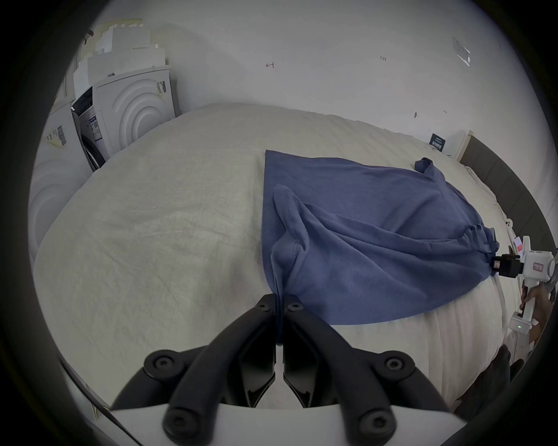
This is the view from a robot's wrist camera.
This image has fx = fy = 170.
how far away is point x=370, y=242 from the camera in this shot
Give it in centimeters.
Around 18.7 centimeters.

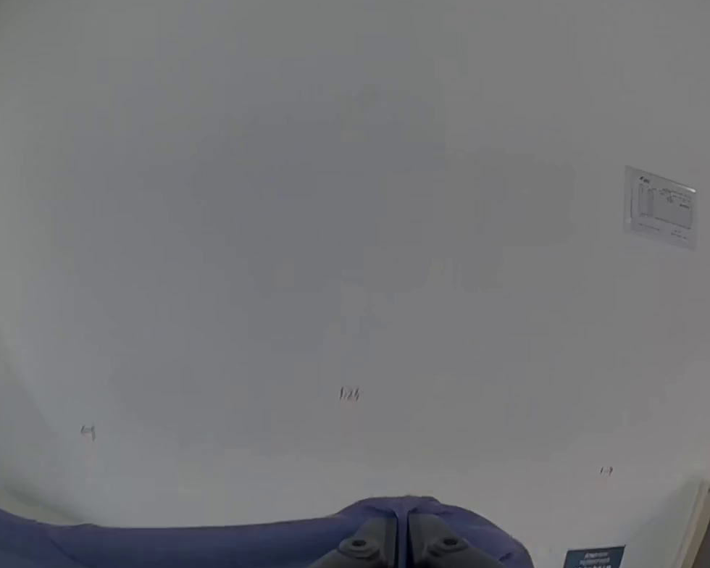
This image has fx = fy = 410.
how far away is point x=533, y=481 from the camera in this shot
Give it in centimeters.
Around 75.9 centimeters.

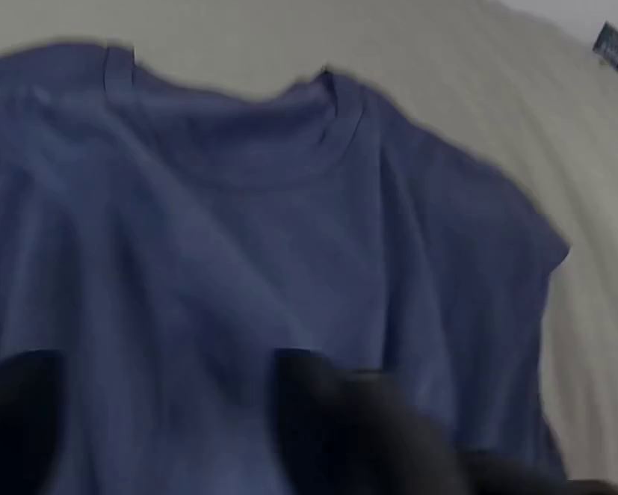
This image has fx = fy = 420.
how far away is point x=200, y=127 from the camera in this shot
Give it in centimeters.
Around 20.7 centimeters.

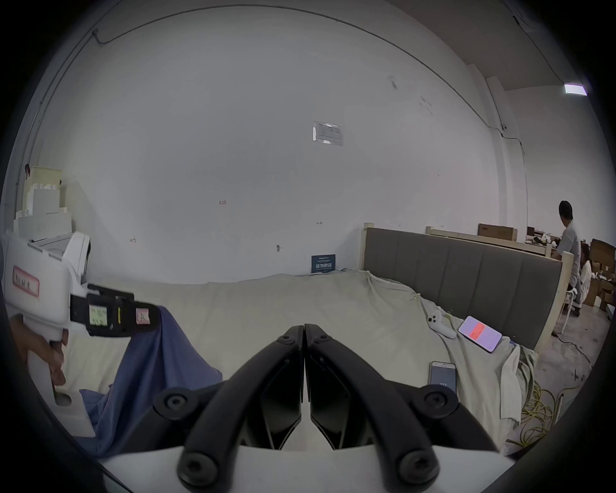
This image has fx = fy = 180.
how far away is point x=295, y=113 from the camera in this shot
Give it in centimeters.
Around 100.5 centimeters.

